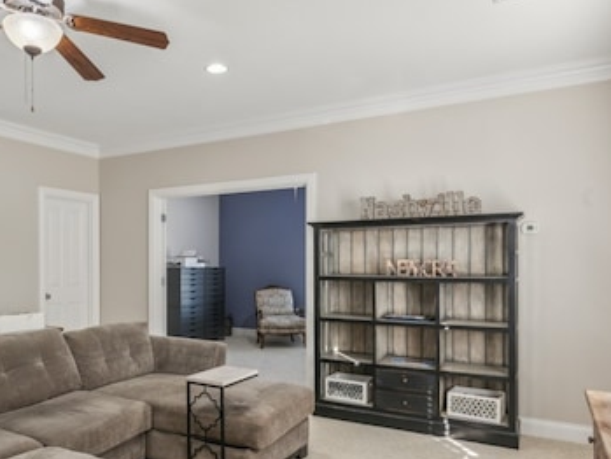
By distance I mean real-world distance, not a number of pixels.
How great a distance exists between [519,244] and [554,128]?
2.68 ft

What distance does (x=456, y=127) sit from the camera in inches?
175

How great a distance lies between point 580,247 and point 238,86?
104 inches

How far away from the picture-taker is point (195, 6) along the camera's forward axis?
289 centimetres

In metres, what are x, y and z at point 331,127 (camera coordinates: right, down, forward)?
(0.19, -0.85, 4.84)

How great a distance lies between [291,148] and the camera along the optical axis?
4.98 m

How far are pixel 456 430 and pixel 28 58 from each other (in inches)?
152

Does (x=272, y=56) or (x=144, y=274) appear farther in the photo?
(x=144, y=274)

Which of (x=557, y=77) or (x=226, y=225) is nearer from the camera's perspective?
(x=557, y=77)

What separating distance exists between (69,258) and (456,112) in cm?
394

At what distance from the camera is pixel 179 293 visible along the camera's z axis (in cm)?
770

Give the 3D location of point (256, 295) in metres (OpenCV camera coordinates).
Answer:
(-0.80, 1.05, 8.50)

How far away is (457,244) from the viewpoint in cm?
431

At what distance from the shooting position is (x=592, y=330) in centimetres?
401

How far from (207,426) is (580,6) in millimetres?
2949

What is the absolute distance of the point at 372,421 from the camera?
4185mm

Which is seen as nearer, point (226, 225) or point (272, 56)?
point (272, 56)

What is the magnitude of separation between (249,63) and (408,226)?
170 cm

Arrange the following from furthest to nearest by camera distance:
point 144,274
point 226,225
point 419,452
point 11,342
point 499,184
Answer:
point 226,225
point 144,274
point 499,184
point 419,452
point 11,342

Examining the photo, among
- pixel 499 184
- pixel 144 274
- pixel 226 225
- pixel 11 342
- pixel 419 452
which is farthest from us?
pixel 226 225

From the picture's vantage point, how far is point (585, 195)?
4080mm

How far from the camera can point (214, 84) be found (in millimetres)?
4130

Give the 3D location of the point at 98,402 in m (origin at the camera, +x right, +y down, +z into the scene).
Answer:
(-1.17, 0.98, 2.86)
